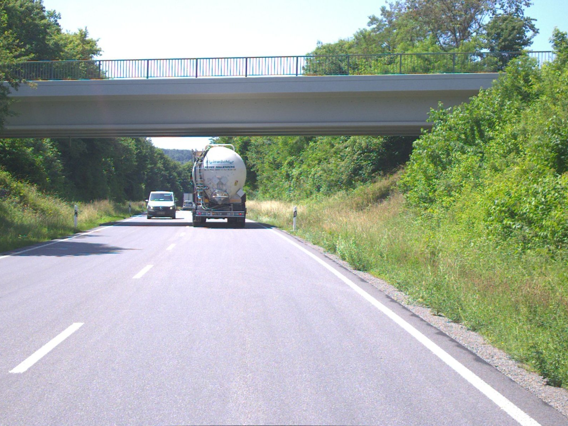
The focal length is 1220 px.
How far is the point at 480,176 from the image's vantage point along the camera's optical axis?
4361 cm

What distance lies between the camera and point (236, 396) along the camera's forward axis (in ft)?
30.0

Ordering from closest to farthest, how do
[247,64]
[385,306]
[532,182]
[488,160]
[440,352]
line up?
1. [440,352]
2. [385,306]
3. [532,182]
4. [488,160]
5. [247,64]

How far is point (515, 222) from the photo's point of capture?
32.9 meters

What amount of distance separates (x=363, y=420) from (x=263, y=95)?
53031mm

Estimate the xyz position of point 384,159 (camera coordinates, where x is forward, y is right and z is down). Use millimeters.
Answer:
(72398, 5957, -3184)

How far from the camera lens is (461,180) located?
43723 millimetres

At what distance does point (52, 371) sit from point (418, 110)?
50.3 metres

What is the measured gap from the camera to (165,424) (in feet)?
26.7

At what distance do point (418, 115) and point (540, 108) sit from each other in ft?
43.8

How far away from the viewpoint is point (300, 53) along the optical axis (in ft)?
195

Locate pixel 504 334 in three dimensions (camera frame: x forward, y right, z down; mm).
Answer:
(13567, 2456, 1337)

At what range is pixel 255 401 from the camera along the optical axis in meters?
8.96

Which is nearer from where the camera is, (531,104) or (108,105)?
(531,104)

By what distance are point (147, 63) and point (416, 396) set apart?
52628 millimetres

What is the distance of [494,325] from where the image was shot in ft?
46.9

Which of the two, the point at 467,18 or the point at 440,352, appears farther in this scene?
the point at 467,18

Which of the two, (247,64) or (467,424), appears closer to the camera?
(467,424)

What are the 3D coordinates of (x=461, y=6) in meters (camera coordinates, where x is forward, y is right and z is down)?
(77.30, 11.26, -12.97)

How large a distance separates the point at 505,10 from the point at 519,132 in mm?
38503

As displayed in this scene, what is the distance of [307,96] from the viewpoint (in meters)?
60.6

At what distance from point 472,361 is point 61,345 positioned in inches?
161

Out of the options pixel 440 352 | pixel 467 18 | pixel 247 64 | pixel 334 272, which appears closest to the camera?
pixel 440 352
